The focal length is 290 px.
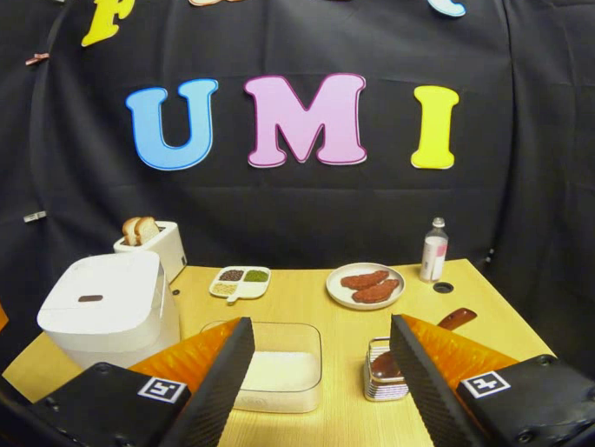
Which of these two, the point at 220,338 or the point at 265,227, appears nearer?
the point at 220,338

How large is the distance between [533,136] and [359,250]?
823 millimetres

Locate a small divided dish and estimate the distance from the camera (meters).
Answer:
[241,280], 0.763 meters

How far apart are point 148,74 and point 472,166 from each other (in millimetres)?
1194

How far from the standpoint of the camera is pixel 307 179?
86.2cm

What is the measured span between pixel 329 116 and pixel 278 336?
69.6 centimetres

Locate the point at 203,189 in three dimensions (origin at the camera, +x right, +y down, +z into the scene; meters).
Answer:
(-0.304, -0.120, 0.862)

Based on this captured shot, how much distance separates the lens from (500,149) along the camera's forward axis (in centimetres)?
83.3

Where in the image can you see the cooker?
(109,308)

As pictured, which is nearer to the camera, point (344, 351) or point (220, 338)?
point (220, 338)

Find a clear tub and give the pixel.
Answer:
(282, 373)

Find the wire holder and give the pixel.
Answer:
(382, 377)

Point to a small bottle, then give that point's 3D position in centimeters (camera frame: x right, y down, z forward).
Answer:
(433, 251), at (35.3, 9.1, 66.8)

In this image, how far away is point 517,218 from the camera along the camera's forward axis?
2.716 ft

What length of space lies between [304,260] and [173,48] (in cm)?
93.2

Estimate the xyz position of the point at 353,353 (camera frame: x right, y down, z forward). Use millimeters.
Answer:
(102, 292, 490)

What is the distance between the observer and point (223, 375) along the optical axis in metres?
0.095

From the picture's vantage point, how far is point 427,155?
33.07 inches

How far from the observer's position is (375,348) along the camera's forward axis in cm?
40.0

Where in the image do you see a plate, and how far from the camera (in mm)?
(340,290), 707 mm

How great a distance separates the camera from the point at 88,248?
878 mm

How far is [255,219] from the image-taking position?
35.61 inches

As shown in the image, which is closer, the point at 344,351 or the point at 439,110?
the point at 344,351
